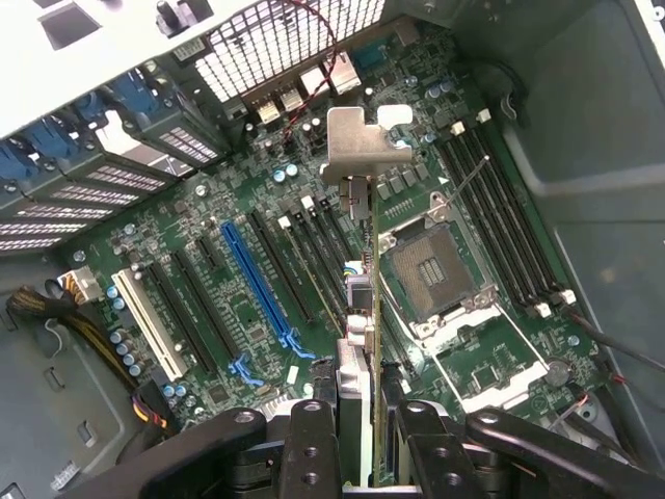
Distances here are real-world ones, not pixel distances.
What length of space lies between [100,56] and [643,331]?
1.063ft

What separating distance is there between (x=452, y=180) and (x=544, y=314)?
11.6 centimetres

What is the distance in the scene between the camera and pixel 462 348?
306 mm

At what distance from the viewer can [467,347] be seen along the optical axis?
30.6cm

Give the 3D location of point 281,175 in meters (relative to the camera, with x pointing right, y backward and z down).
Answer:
(-0.036, -0.290, -0.056)

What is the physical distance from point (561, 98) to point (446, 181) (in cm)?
9.1

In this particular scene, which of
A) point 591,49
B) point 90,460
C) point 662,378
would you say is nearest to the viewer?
point 591,49

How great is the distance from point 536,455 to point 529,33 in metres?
0.224

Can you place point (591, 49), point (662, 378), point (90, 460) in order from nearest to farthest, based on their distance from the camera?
point (591, 49)
point (90, 460)
point (662, 378)

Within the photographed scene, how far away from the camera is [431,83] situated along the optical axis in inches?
11.55

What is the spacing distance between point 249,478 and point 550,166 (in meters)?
0.263

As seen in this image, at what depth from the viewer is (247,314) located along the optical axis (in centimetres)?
29.9

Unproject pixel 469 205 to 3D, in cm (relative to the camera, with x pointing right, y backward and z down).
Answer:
(10.1, -29.9, -3.6)

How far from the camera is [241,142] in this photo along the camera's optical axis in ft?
0.956

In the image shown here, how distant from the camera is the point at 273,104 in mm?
278

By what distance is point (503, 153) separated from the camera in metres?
0.298

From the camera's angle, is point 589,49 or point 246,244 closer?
point 589,49

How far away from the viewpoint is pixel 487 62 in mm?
268

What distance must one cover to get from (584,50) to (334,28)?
0.426 feet

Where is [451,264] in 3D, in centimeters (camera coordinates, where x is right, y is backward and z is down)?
(8.8, -30.1, 0.7)

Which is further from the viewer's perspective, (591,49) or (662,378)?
(662,378)

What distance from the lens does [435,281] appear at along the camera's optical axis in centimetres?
30.0

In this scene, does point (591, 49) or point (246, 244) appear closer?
point (591, 49)
